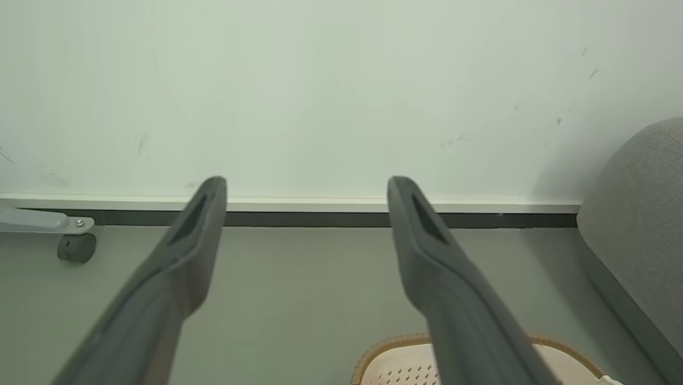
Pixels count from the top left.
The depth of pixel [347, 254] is 30.4 inches.
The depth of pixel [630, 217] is 24.6 inches.
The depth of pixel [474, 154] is 30.2 inches.
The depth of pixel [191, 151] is 27.3 inches.
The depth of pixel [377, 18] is 24.0 inches.
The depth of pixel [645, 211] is 23.6 inches.
